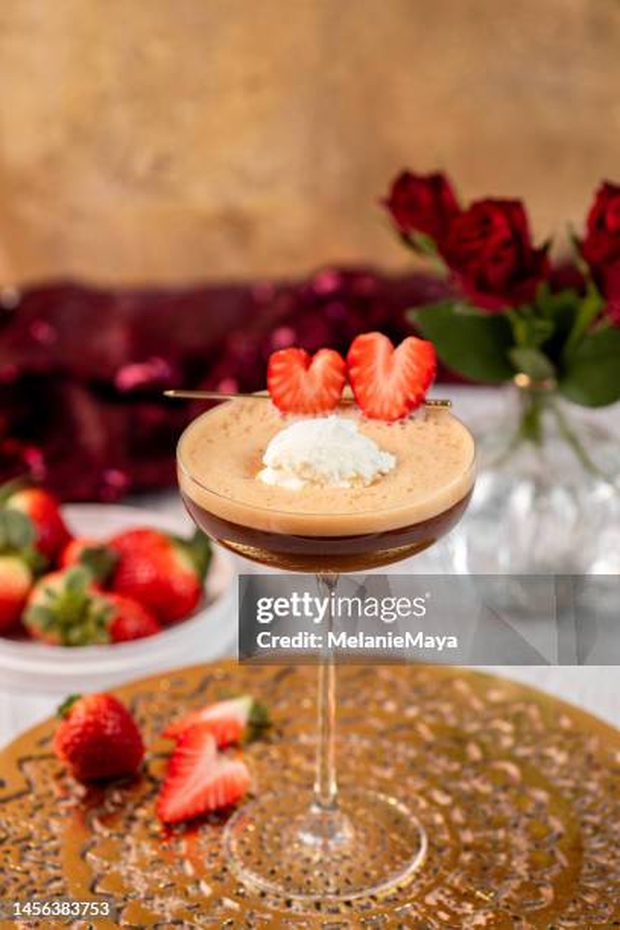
- Give me the range from the camera to the point at (526, 781). A rough figure will do. Use a full sentence.
- The camera is separated from the point at (526, 781) by 69 cm.
- How distant is the cocktail coupe glass at (324, 818) from the whipped cream scoop at (324, 456)? A rough figure will do. Use a full sentence.
- In the real scene, the whipped cream scoop at (324, 456) and the cocktail coupe glass at (324, 818) are separated by 14 cm, point to point.
- Find the depth of the whipped cream scoop at (324, 456). A rough figure will do. Use a full sentence.
- The whipped cream scoop at (324, 456) sits 59 cm from the camera.
- Between the heart shaped strawberry at (389, 374) and the point at (122, 643), how much farther out is the latter? A rough figure will do. Use a full sentence.
- The point at (122, 643) is farther from the camera than the heart shaped strawberry at (389, 374) by 16 cm.
